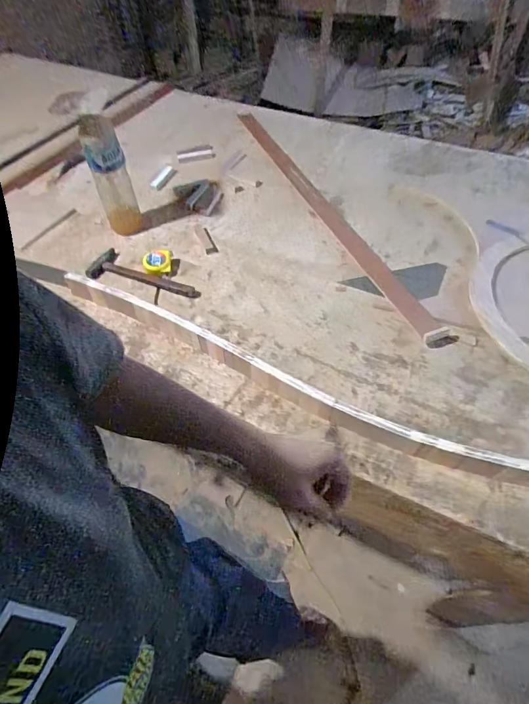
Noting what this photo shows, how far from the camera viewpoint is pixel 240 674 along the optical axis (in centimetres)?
116.0

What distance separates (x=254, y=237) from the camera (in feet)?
3.587

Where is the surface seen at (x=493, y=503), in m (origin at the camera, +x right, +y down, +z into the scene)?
(0.375, 0.247, 0.669)

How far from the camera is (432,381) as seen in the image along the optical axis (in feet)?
2.690

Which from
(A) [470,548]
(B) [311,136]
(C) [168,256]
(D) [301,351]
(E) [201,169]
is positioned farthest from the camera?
(B) [311,136]

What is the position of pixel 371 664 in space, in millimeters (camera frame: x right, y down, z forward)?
(314, 921, 1205)

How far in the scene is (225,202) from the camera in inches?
47.21

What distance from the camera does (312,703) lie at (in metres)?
1.142

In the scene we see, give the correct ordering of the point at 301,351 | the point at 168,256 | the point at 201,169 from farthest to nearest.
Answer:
the point at 201,169, the point at 168,256, the point at 301,351

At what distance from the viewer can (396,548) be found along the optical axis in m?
1.342

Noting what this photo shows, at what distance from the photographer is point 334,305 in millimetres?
949

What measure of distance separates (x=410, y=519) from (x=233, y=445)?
455 millimetres

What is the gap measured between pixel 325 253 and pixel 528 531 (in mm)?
737

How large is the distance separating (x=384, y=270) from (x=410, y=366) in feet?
0.982

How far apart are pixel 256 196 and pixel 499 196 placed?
75.5 centimetres

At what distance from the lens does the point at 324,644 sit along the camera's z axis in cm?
117.9

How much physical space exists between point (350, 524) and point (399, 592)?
0.239m

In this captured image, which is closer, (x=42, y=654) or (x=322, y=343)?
(x=42, y=654)

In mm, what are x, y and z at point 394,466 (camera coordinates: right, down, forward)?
(227, 200, 714)

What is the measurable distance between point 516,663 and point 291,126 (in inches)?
70.53

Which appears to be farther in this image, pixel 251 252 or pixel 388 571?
pixel 388 571

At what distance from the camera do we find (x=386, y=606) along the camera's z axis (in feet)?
4.164
